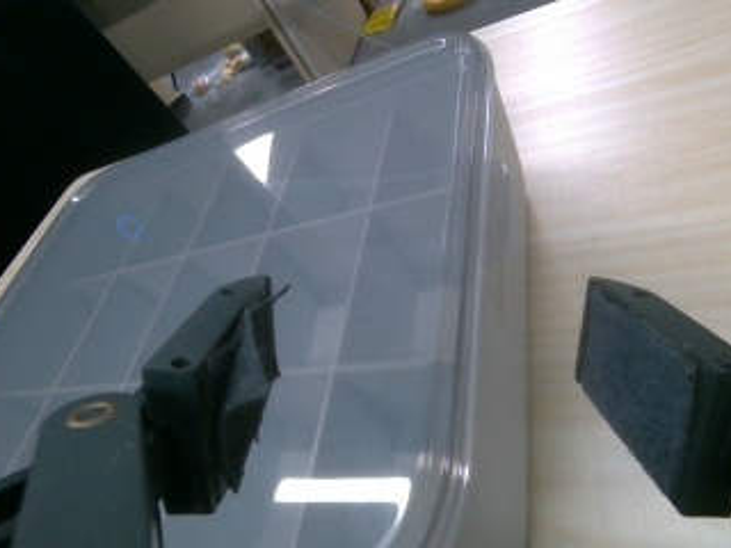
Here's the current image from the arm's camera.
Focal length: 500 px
Q: How far is the point at (505, 508) from me, looking through this camera in metres? Return JSON.
A: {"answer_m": 0.157}
Q: Distance of the point at (608, 323) from the lens in metres? Return JSON.
A: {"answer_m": 0.089}
Q: I'm trying to figure out if the point at (44, 74) or the point at (46, 371) is closer to the camera. Which? Return JSON.
A: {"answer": "point at (46, 371)"}
Q: how far away is the point at (213, 76) from the camera in this shot
I need it in metres. Return JSON.
A: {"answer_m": 2.501}
Q: Which one is less deep in the scene, the point at (122, 190) or the point at (544, 377)? Return JSON.
A: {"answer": "point at (544, 377)"}
